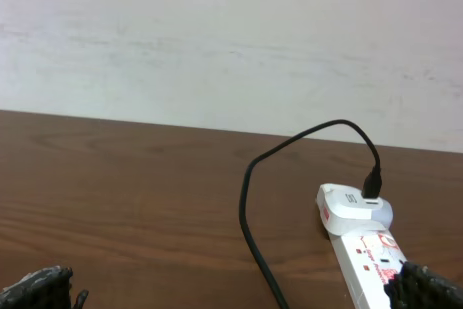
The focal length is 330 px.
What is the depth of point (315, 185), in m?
0.47
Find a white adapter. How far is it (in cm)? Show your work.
Pixel: (355, 216)
Edge pixels: (342, 271), (399, 249)
Size in the image = sqrt((399 - 342)^2 + (271 - 249)^2) = 61 px
Physical size: about 6.2 cm
Distance from the camera = focal length * physical size / size in the image = 330 * 6.2 / 61 = 33.5 cm
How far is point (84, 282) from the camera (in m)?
0.29
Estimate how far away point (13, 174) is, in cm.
43.0
